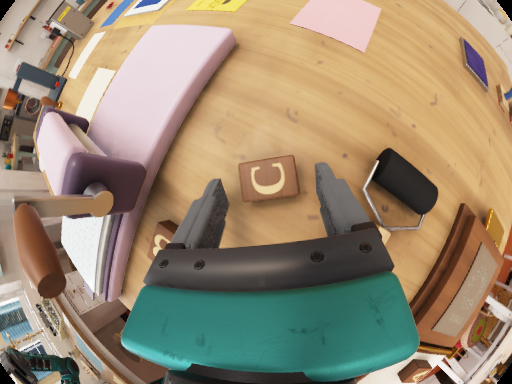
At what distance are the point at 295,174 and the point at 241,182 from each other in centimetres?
4.7

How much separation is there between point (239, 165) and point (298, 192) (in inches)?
2.20

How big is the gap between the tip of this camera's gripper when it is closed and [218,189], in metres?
0.042

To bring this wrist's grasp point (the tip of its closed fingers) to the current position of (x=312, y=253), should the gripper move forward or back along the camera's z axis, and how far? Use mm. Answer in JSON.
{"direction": "back", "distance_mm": 94}

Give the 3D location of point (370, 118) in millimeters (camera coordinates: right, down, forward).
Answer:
(122, -78, 160)

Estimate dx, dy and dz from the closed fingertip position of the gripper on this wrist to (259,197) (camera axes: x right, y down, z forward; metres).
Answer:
(-0.008, 0.010, 0.004)

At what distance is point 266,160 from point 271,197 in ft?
0.104

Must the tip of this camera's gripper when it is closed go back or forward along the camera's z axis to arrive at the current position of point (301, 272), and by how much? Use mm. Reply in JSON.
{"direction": "back", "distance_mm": 99}

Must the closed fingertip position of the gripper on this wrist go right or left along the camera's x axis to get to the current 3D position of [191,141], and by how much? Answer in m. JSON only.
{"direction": "left", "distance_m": 0.083}

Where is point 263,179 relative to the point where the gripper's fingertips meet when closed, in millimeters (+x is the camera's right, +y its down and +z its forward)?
(-5, -5, 4)

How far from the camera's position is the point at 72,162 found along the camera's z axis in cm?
8.4

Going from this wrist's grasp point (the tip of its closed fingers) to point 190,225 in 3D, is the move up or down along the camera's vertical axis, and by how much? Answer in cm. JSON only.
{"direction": "down", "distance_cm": 2.5}

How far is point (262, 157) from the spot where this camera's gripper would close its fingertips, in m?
0.040

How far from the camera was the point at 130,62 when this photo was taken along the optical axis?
183 millimetres

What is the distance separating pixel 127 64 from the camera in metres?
0.184

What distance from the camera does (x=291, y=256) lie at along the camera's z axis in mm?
60

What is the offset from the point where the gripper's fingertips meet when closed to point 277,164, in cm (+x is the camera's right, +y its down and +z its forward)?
(0.7, -1.7, 0.1)

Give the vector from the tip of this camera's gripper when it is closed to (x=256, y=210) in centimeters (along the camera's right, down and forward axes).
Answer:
(-1.1, 2.4, 2.8)

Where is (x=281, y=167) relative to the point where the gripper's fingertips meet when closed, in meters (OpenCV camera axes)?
(0.010, -0.015, 0.001)

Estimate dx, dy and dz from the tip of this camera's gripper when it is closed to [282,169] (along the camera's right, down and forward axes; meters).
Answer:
(0.011, -0.013, 0.001)
